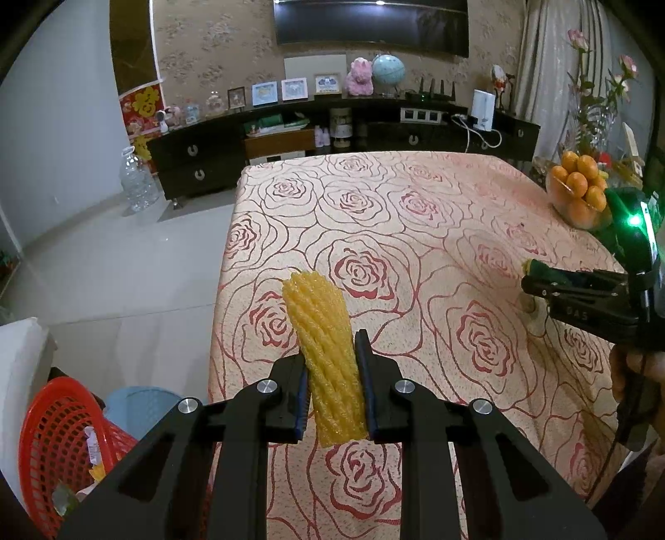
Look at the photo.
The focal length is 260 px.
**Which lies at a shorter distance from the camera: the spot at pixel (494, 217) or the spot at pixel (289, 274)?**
the spot at pixel (289, 274)

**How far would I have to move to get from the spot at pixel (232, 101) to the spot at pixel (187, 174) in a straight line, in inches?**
17.1 in

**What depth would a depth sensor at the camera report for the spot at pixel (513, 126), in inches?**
43.4 in

